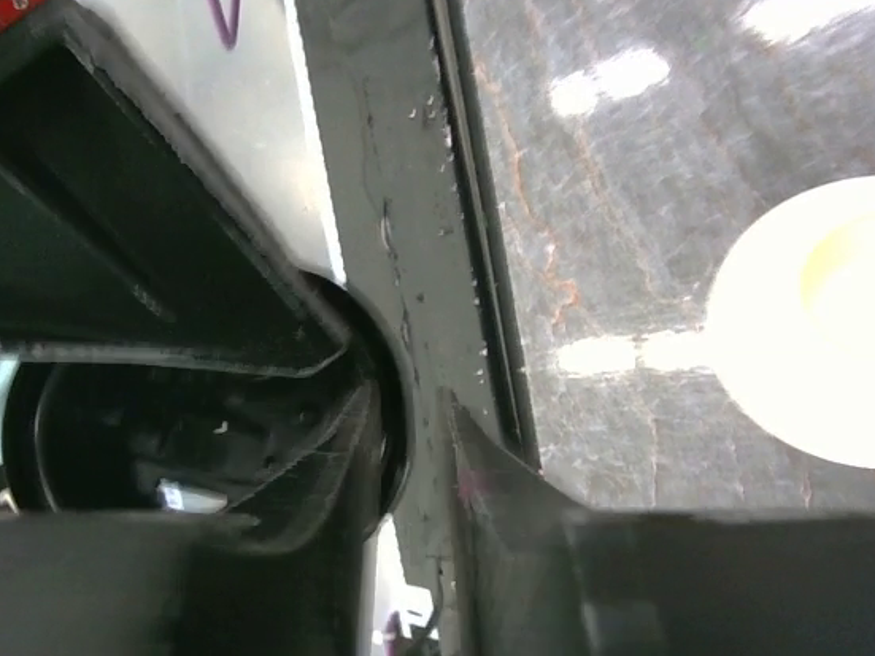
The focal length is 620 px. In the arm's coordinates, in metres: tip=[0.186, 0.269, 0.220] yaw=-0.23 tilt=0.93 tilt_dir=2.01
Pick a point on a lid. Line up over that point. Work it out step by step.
Lid: pixel (81, 232)
Spot straight below the gripper: (681, 299)
Error right in the picture ≈ -0.022 m
Error up in the picture ≈ 0.043 m
Picture right, in the arm's axes = (cos(yaw), sin(yaw)) = (cos(-0.23), sin(-0.23)) = (0.974, -0.228)
Picture up, in the arm's axes = (-sin(yaw), cos(yaw)) = (0.228, 0.974)
Move = error right · picture right + error up · picture up = -0.022 · (0.974, -0.228) + 0.043 · (0.228, 0.974) = (-0.012, 0.047) m
Target = tip + move = (0.186, 0.269) + (-0.012, 0.047) = (0.174, 0.316) m
Length of the move = √((-0.012)² + 0.047²) = 0.049 m
Lined up before the move (within 0.02 m)? 0.049 ≥ 0.02, so no
